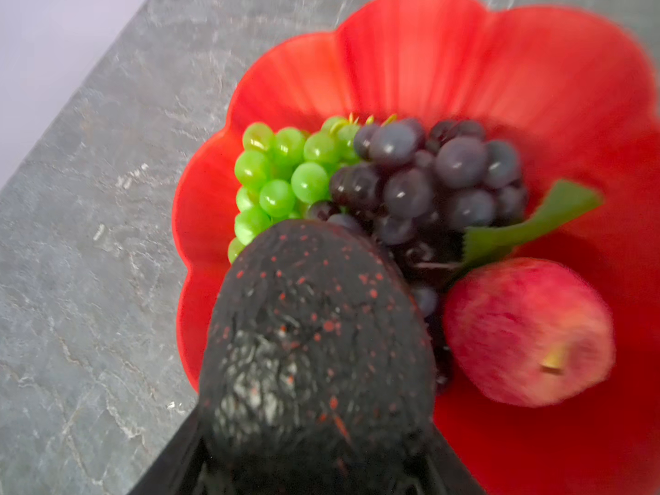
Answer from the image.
**Question:** What is the distance between the camera and the small red apple?
**Answer:** approx. 4.6 inches

